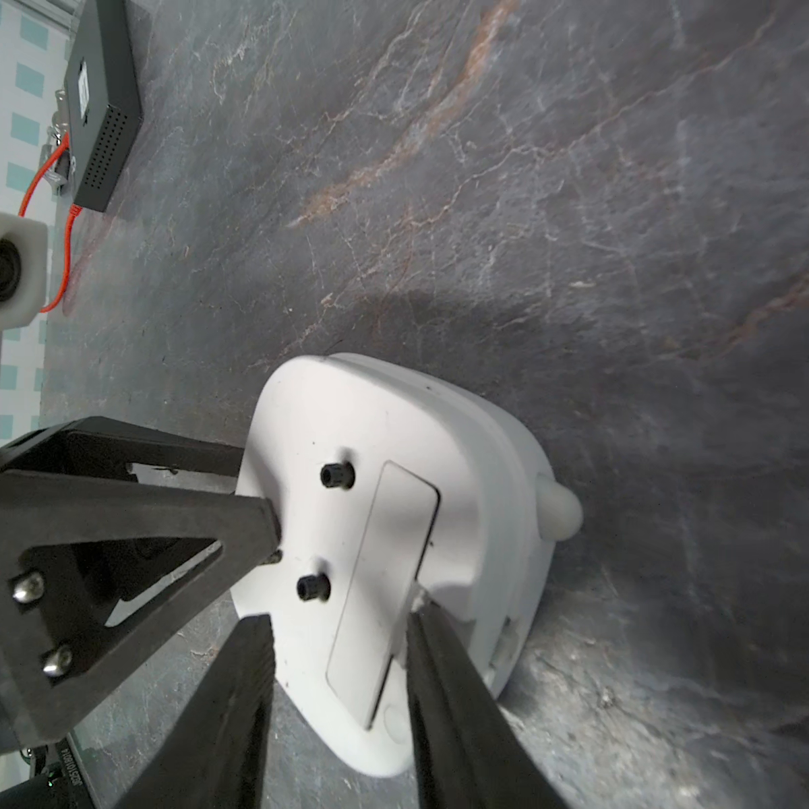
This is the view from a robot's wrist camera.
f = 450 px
Q: Where do I need to move, side to side and up and down, to be pointing at the cover plate at (x=383, y=582)? (in cm) No need to be exact.
A: right 1 centimetre, then up 0 centimetres
